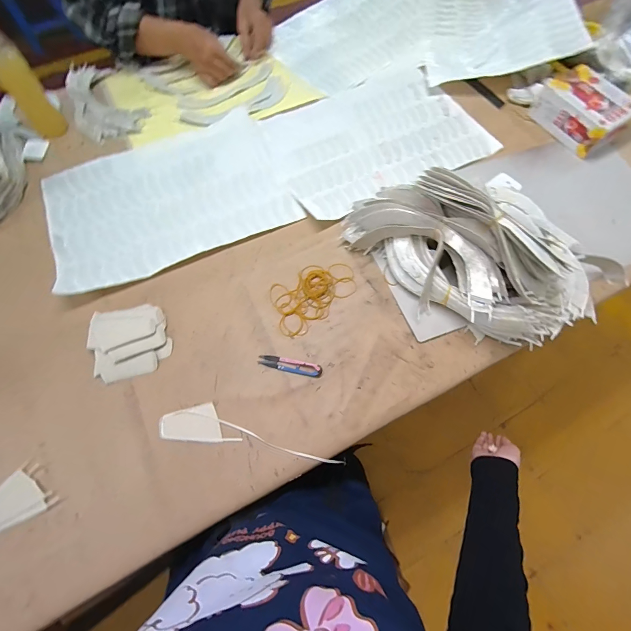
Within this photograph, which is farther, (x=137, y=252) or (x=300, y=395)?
(x=137, y=252)

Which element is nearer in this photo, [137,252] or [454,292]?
[454,292]

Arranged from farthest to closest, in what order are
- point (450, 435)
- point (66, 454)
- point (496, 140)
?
point (450, 435) > point (496, 140) > point (66, 454)

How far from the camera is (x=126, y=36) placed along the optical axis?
0.643 meters

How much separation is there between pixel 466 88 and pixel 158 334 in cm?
82.3

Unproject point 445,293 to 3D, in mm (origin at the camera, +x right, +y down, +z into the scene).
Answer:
(204, -35, 501)

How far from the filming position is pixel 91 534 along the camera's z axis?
409 millimetres

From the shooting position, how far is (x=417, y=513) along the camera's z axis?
102.9 centimetres

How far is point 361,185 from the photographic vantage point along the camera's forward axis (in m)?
0.622

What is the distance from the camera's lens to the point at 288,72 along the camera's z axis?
28.87 inches

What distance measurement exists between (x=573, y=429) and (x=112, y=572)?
1.408 meters

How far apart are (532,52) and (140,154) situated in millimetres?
831

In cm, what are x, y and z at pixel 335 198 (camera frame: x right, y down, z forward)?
(3.9, -22.3, 60.3)

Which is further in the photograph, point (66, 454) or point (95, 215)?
point (95, 215)

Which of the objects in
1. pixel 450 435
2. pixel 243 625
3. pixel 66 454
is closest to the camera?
pixel 243 625

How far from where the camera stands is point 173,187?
0.605 metres

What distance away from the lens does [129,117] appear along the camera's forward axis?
2.145ft

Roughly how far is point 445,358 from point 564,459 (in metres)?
1.015

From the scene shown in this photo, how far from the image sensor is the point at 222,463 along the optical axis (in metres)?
0.448

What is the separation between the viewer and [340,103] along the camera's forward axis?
703 mm

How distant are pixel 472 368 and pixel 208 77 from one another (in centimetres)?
79.6

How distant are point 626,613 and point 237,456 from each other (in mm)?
1378

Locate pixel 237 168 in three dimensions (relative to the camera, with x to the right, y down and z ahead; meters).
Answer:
(-0.152, -0.285, 0.618)
